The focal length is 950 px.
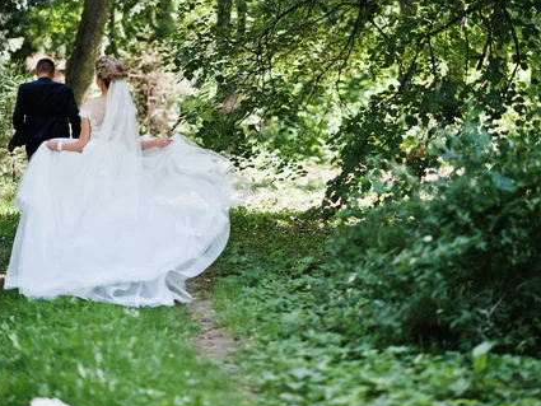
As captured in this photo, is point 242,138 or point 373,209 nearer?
point 373,209

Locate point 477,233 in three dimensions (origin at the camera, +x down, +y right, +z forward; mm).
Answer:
(205, 1394, 6354)

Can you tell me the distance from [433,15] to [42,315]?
5.60 metres

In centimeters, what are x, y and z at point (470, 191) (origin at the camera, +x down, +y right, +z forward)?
(-8, 137, 648)

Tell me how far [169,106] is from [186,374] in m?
19.6

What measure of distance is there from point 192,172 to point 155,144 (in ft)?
1.78

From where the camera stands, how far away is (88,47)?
16100 mm

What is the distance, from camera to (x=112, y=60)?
32.2ft

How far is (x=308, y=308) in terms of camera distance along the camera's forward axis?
7787 mm

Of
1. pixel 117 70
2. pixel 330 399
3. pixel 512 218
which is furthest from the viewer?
pixel 117 70

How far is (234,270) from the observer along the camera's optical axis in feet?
32.2

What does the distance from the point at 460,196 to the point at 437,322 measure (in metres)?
0.88

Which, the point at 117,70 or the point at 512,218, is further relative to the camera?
the point at 117,70

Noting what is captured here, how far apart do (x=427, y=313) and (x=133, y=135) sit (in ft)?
14.4

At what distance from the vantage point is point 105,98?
9.76 m

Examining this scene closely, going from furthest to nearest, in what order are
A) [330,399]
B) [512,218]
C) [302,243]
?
[302,243] → [512,218] → [330,399]

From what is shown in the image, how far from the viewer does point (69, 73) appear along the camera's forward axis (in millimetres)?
16233

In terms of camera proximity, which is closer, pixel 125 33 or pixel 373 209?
pixel 373 209

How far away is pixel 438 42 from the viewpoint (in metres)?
12.0

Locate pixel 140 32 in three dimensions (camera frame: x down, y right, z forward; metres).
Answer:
(-4.52, -3.44, 24.97)

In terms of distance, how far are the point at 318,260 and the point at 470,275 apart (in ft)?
11.3

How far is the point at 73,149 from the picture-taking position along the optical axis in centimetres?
960

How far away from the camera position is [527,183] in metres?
6.56
